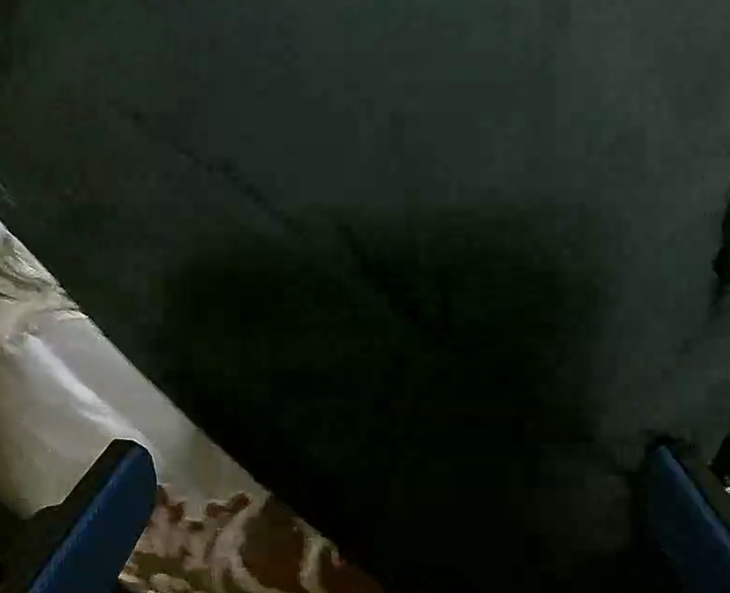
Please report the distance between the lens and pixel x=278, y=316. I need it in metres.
Close to 0.149 m.
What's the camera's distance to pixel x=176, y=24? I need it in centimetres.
I'd say 15.3 cm.
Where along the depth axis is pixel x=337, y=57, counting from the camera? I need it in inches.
Roughly 5.8 in from the viewpoint.
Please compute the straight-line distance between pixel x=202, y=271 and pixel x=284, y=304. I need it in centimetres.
2.4 cm or so.
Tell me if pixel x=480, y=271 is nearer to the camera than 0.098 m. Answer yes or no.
no
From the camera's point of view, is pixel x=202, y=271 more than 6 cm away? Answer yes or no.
yes
